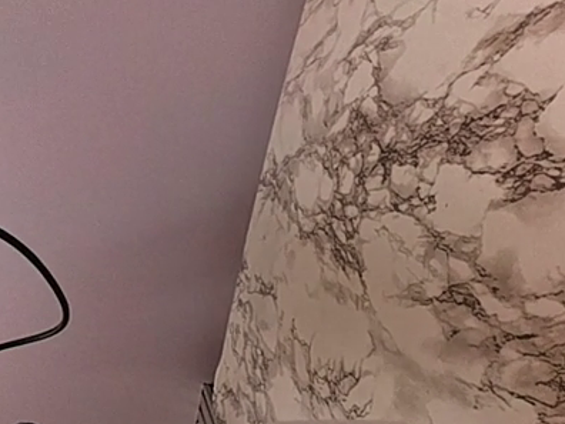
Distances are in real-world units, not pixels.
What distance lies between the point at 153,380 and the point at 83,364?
117mm

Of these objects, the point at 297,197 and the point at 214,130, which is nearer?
the point at 297,197

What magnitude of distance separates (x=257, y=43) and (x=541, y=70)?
0.58 meters

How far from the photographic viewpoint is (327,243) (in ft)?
1.42

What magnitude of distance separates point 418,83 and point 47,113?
54.9 centimetres

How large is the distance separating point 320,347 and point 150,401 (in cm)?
46.8

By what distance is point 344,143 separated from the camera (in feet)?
1.46

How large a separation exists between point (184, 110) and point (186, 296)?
0.923 feet

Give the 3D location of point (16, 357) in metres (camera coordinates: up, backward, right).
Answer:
(-0.218, -0.675, -0.423)

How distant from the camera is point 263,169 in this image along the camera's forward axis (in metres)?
0.69

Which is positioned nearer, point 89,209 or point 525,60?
point 525,60

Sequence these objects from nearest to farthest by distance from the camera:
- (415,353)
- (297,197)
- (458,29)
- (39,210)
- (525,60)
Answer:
(525,60) < (415,353) < (458,29) < (297,197) < (39,210)

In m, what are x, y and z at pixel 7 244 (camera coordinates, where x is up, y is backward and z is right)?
(-0.041, -0.658, -0.411)

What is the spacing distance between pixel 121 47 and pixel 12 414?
599 millimetres

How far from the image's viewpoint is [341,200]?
425 millimetres

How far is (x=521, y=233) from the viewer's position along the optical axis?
0.22 meters

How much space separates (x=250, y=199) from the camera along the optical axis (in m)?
0.76

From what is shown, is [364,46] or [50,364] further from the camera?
[50,364]

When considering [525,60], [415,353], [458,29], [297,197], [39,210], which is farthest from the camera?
[39,210]

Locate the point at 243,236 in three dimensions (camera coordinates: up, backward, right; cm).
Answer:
(-3.7, -76.1, -6.1)

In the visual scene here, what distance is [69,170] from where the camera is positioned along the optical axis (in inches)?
26.68

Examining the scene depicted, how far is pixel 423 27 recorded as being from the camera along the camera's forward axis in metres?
0.35

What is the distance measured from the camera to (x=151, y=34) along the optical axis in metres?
0.70
